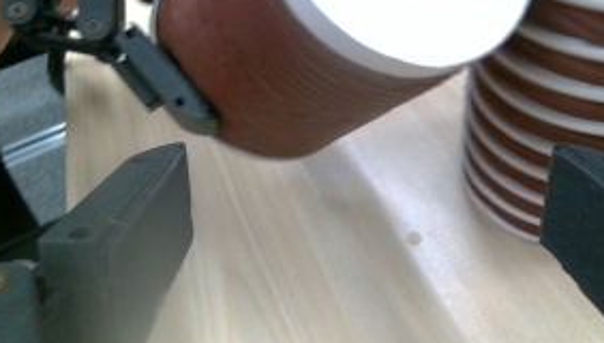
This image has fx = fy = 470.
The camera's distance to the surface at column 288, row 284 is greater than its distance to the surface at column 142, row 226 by 0.128 m.
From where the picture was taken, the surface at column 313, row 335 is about 0.186 m away.
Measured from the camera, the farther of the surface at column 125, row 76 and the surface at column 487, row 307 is the surface at column 487, row 307.
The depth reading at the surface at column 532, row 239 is 0.189 m.
